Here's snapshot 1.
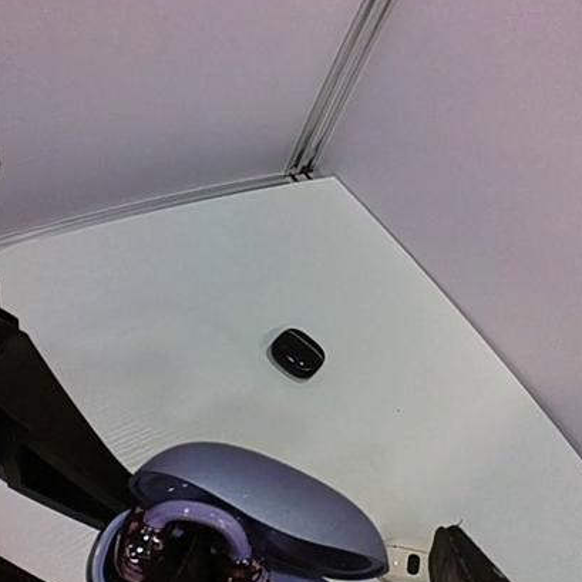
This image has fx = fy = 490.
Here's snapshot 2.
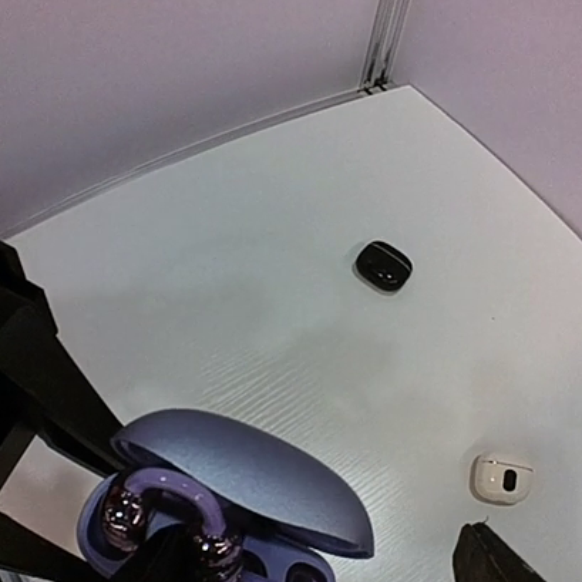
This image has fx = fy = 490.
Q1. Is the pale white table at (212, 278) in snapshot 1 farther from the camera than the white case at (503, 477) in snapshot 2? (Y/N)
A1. Y

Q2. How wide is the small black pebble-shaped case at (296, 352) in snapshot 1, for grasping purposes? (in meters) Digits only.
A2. 0.054

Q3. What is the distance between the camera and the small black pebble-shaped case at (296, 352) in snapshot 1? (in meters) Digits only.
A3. 0.495

